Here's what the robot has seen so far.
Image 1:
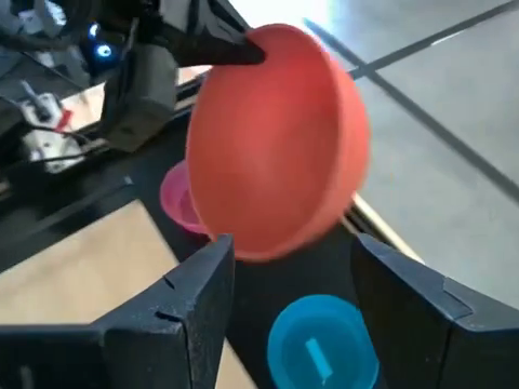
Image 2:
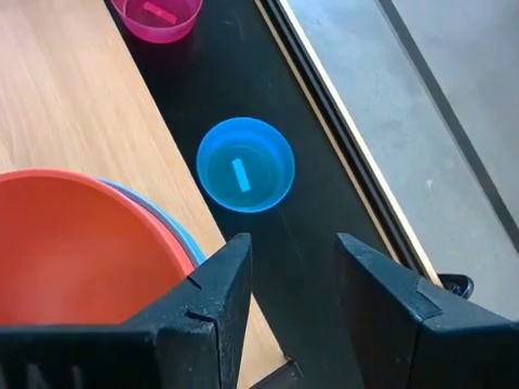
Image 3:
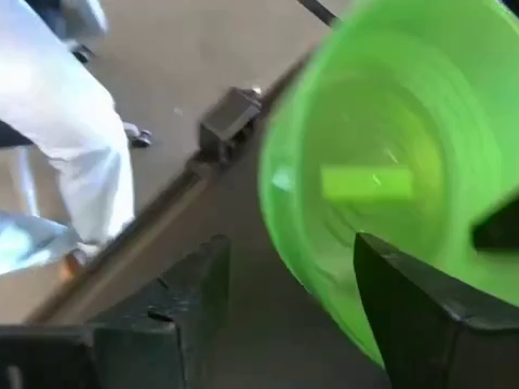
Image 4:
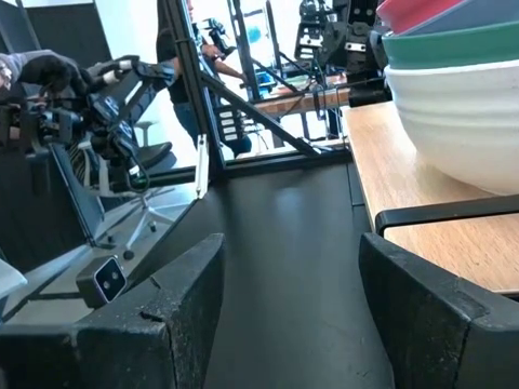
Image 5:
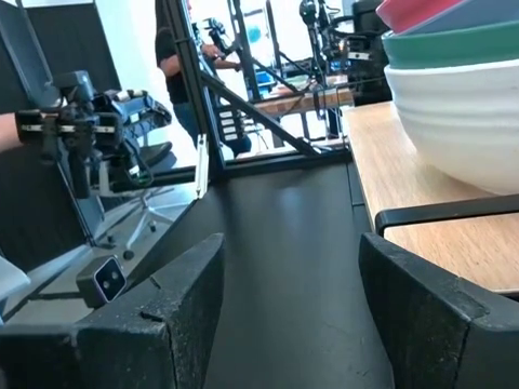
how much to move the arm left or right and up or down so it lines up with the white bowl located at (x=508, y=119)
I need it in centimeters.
right by 9.7 and up by 3.3

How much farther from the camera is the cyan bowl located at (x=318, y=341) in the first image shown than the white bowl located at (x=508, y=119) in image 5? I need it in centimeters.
26.9

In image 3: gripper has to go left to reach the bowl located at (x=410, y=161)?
No

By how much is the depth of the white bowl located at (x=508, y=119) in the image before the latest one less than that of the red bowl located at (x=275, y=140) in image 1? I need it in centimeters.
13.0

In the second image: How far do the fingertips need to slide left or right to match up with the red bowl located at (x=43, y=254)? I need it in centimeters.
left by 13.0

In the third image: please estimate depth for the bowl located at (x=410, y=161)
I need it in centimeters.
17.0

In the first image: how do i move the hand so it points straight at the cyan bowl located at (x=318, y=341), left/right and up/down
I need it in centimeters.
right by 5.0 and down by 25.9

